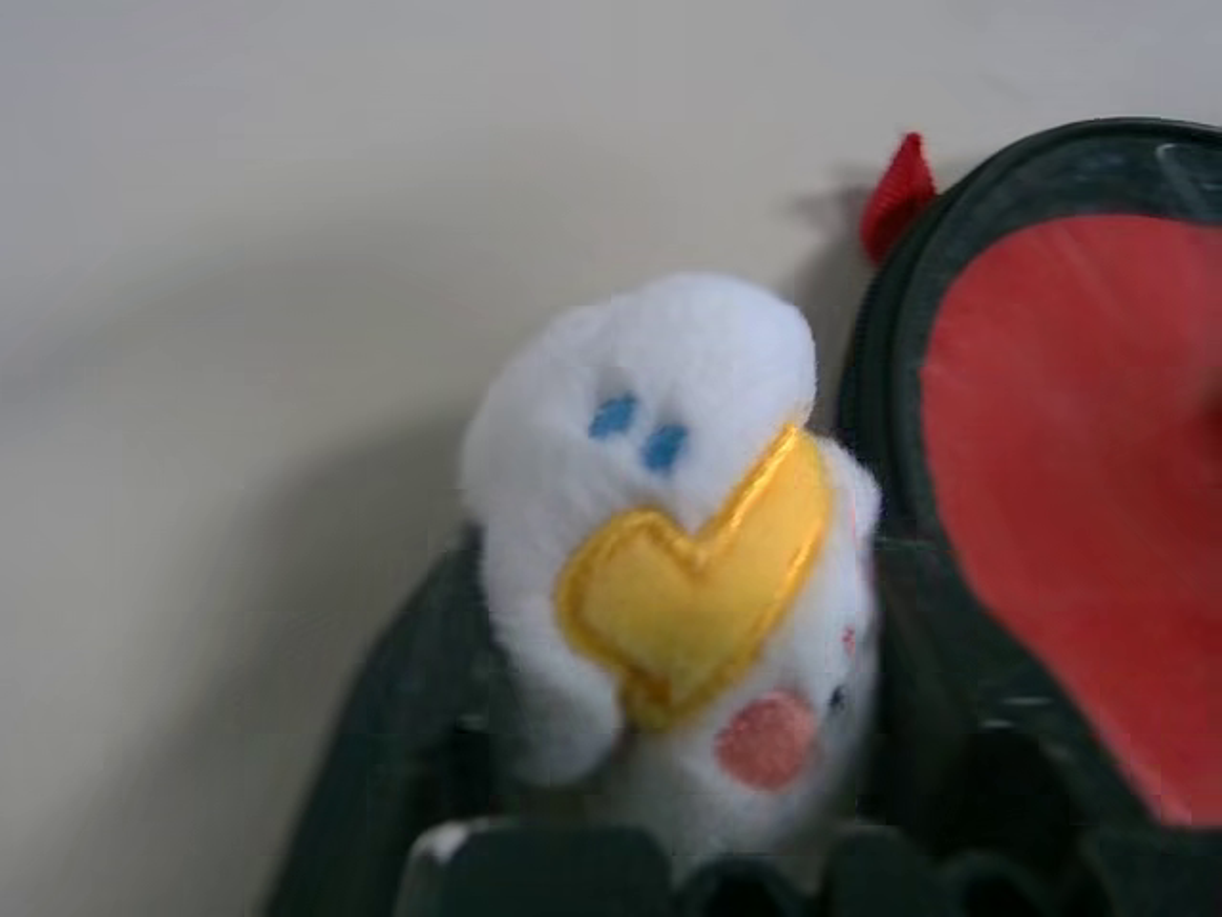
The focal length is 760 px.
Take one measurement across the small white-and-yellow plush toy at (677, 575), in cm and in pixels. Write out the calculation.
Real size ≈ 3.9 cm
Edge pixels: (481, 571), (866, 579)
Apparent size = √((866 - 481)² + (579 - 571)²) = 385 px
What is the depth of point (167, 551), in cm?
10.0
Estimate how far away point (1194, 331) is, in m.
0.15
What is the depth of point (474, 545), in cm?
8.2
